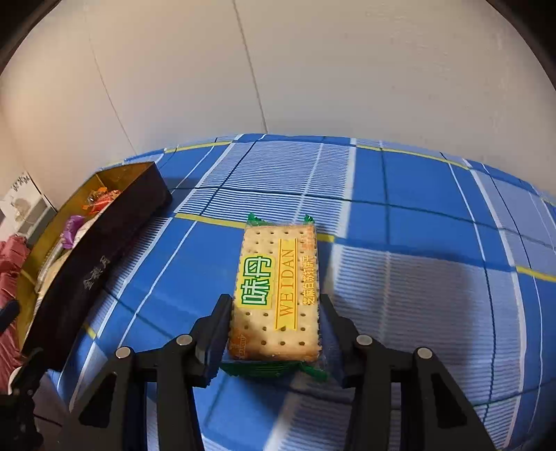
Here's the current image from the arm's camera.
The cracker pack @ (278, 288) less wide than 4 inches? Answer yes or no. yes
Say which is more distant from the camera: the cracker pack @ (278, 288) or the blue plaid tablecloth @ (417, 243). the blue plaid tablecloth
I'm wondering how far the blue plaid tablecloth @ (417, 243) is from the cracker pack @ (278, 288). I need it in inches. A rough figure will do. 4 inches
